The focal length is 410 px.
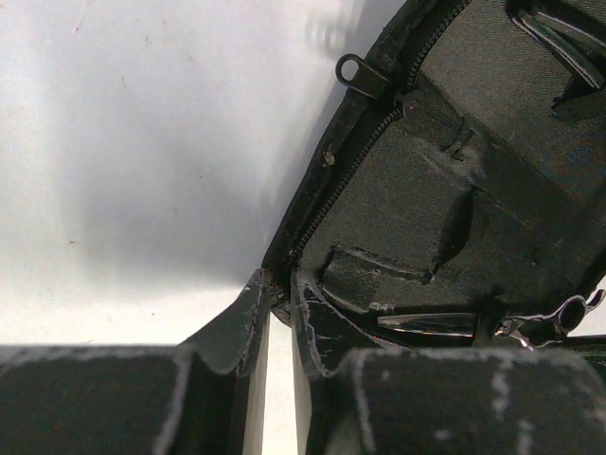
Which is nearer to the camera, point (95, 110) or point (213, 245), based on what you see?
point (95, 110)

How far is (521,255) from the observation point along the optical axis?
0.661ft

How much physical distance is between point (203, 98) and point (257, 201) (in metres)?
0.04

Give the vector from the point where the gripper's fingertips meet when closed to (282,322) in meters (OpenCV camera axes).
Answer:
(0.000, 0.018, 0.012)

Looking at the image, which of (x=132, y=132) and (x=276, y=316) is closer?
(x=132, y=132)

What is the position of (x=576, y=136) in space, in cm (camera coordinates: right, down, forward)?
(12.2, -4.1, 18.6)

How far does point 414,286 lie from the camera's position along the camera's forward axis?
0.18 meters

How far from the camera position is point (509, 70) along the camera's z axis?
16.4 centimetres

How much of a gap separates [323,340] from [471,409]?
0.171 feet

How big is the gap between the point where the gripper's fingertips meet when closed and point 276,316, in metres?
0.02

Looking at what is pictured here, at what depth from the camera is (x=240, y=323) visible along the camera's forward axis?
92 millimetres

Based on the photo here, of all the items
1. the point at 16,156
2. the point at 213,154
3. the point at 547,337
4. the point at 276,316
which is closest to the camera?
the point at 16,156

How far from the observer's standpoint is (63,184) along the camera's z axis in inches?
4.47

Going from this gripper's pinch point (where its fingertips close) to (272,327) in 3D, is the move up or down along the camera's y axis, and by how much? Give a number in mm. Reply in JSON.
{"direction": "down", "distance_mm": 20}

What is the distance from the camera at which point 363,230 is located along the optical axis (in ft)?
0.52

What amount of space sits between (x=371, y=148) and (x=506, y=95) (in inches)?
2.59

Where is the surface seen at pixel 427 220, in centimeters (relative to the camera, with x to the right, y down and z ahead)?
(5.1, -0.3, 17.1)

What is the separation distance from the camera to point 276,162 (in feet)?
0.47

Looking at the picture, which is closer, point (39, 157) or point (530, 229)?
point (39, 157)

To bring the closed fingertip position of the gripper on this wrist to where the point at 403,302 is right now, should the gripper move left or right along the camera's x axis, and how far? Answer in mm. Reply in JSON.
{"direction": "right", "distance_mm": 51}

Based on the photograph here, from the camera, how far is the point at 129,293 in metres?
0.13

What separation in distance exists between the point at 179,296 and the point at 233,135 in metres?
0.06

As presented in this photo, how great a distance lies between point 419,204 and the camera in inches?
6.56

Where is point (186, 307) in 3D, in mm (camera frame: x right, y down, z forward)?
(-41, 28, 140)

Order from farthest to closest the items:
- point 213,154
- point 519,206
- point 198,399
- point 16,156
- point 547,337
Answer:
point 547,337 → point 519,206 → point 213,154 → point 16,156 → point 198,399

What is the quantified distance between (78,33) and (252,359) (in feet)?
0.32

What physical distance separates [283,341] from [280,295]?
2.3 centimetres
